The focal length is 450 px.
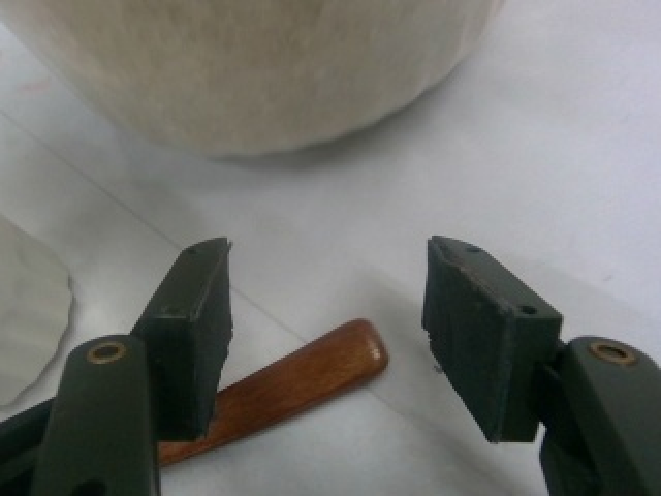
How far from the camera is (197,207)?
0.155 m

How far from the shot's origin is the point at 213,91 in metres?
0.109

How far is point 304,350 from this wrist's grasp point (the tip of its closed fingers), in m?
0.024

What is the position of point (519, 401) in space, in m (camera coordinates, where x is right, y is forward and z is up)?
(0.030, 0.074, -0.024)

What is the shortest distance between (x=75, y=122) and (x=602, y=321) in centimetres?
20.6

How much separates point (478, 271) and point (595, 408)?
0.096 feet

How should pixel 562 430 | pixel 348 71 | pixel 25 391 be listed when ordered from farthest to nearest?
1. pixel 25 391
2. pixel 348 71
3. pixel 562 430

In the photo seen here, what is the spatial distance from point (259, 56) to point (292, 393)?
83mm

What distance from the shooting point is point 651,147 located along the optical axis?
13.9cm

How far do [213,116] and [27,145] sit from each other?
0.121 metres

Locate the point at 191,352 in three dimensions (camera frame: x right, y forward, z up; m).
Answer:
(-0.022, 0.070, -0.017)

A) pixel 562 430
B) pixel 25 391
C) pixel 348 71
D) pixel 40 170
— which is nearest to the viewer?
pixel 562 430

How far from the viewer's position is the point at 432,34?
0.381 ft

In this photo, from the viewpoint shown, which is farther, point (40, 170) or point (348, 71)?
point (40, 170)

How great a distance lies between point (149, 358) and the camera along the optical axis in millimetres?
68

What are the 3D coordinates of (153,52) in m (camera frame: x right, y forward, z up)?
(-0.040, 0.098, 0.044)

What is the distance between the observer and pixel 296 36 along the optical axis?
0.322 ft

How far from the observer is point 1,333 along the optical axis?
0.370 feet

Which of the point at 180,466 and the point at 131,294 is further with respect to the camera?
the point at 131,294

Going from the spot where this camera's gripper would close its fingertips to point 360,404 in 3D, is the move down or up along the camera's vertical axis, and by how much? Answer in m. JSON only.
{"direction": "down", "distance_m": 0.035}

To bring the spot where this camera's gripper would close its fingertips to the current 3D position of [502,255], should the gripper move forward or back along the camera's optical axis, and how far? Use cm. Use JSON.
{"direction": "forward", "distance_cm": 1.9}

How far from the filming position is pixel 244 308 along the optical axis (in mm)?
135

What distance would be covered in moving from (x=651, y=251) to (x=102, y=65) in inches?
5.88

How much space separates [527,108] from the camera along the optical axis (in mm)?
152

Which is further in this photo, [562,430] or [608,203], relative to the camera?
[608,203]

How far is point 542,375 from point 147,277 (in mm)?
119

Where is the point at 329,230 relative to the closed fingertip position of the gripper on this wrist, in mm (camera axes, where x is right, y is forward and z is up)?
(1, 30, 12)
